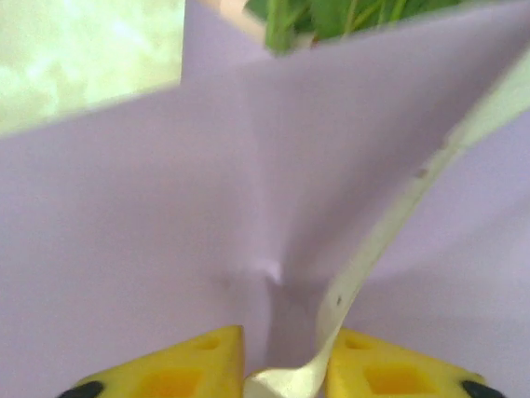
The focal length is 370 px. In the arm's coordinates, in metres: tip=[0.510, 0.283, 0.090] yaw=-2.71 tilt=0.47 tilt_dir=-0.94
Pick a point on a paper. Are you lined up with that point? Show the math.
Paper: at (123, 240)
Spot straight below the gripper: (295, 292)
Offset right in the image ≈ -0.077 m
Offset up in the image ≈ 0.021 m
Image right, in the arm's axes = (cos(yaw), sin(yaw)) = (cos(-2.71), sin(-2.71)) = (-0.908, -0.418)
Image up, in the arm's axes = (-sin(yaw), cos(yaw)) = (0.418, -0.908)
Move = offset right × image right + offset up × image up = -0.077 × (-0.908, -0.418) + 0.021 × (0.418, -0.908) = (0.079, 0.013) m
Target = tip + move = (0.510, 0.283) + (0.079, 0.013) = (0.589, 0.296) m
Length of the move = √(0.079² + 0.013²) = 0.080 m
Lined up (within 0.02 m)? 0.080 ≥ 0.02, so no
